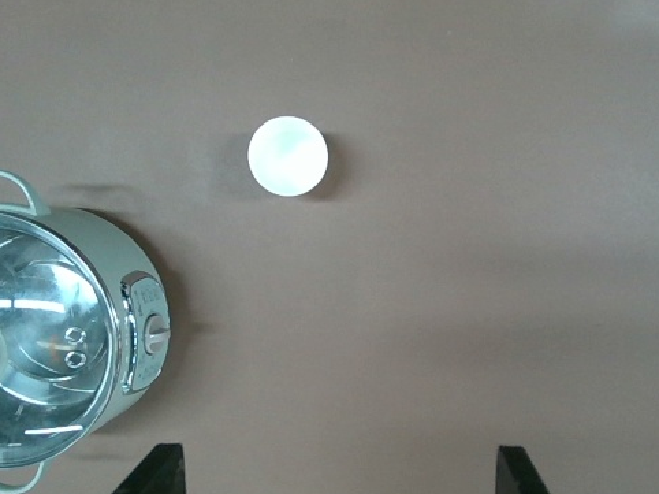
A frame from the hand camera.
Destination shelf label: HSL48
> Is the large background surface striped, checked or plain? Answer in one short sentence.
The surface is plain, with only soft shadows on it.
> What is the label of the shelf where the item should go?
Shelf HSL48
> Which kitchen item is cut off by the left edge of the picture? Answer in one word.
Pot
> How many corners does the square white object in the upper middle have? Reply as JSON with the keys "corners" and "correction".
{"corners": 0, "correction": "The white object is round, not square."}
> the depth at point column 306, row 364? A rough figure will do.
Approximately 62 cm
